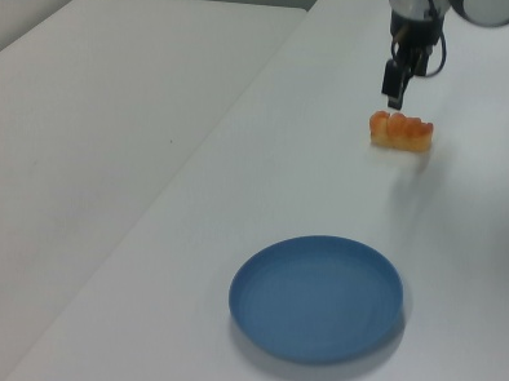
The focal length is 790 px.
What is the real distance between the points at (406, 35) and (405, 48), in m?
0.02
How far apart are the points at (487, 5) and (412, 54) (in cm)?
21.7
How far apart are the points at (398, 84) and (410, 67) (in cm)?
4.6
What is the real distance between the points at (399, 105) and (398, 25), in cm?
13.5
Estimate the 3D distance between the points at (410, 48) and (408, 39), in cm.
1.6
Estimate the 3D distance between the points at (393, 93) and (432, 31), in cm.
10.6
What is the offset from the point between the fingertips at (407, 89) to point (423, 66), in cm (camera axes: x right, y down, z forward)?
2.6, -3.8, 1.0
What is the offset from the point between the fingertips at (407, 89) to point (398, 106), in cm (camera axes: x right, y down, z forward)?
-1.9, 3.0, -3.6
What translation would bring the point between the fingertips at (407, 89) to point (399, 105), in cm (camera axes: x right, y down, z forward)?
-1.7, 2.8, -3.9
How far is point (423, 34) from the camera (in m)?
1.10
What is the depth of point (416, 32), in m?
1.10
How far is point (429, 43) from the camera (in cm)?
111.7
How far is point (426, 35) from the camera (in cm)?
110.4
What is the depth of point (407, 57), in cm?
113.2
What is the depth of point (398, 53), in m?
1.14
